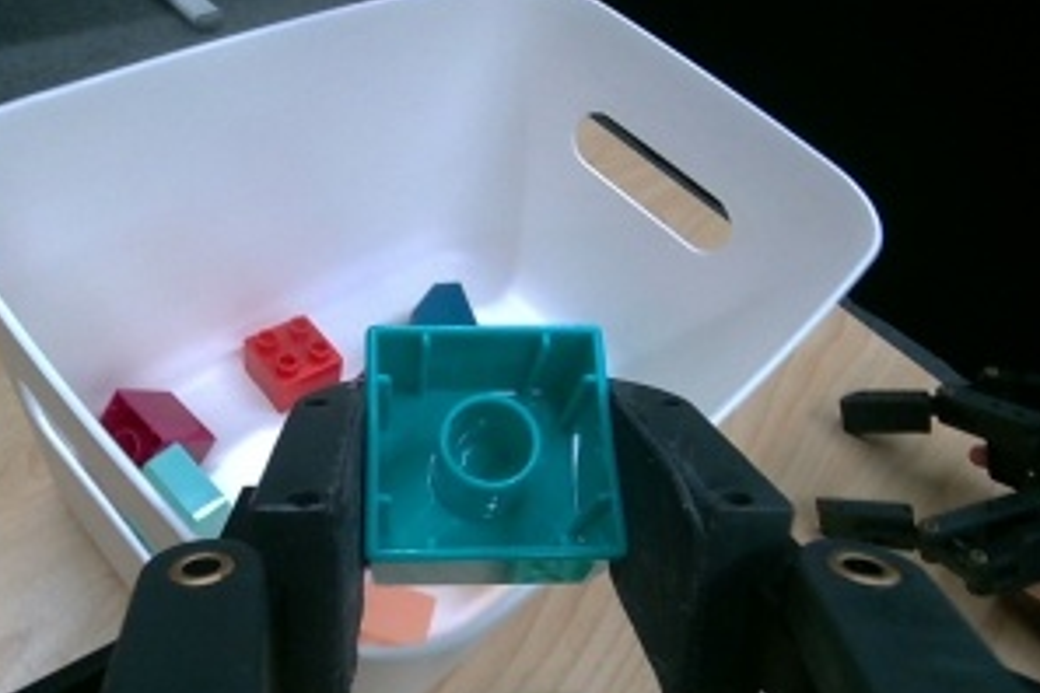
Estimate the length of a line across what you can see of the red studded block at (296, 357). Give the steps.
Real span: about 3.6 cm
Opposite edges: (255, 381), (328, 339)
Span in pixels = sqrt((328 - 255)^2 + (381 - 339)^2) = 84 px
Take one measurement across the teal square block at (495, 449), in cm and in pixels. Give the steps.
Real span: about 3.4 cm
Opposite edges: (495, 327), (495, 582)
Span in pixels = 582 - 327 = 255 px
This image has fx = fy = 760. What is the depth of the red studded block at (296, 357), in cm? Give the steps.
Distance = focal length * real span / span in pixels = 760 * 3.6 / 84 = 32.6 cm
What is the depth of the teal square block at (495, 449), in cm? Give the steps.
Distance = focal length * real span / span in pixels = 760 * 3.4 / 255 = 10.1 cm
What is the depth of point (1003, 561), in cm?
29.9
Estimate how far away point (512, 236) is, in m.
0.387
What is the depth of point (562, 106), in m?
0.332
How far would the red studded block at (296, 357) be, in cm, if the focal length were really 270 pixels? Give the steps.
Distance = focal length * real span / span in pixels = 270 * 3.6 / 84 = 11.6 cm
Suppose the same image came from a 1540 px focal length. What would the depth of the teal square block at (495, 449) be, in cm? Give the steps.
Distance = focal length * real span / span in pixels = 1540 * 3.4 / 255 = 20.5 cm
